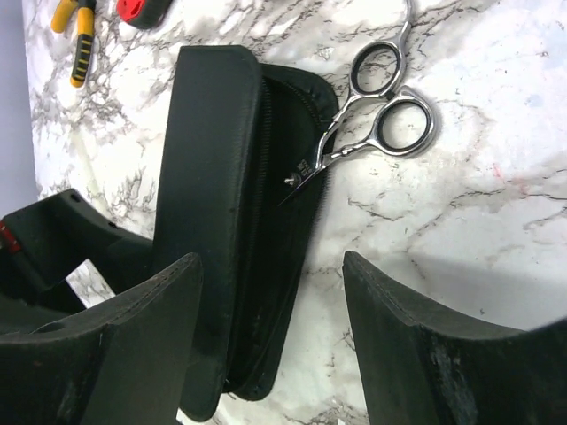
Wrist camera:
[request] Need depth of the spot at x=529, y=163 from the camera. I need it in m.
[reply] Approx. 0.126 m.
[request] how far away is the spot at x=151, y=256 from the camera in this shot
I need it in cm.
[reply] Approx. 22.2 cm.
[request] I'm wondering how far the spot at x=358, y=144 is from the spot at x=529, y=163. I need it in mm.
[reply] Approx. 71 mm.
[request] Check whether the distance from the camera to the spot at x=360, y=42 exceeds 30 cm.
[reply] Nope.
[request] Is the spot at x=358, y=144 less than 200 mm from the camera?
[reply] Yep.
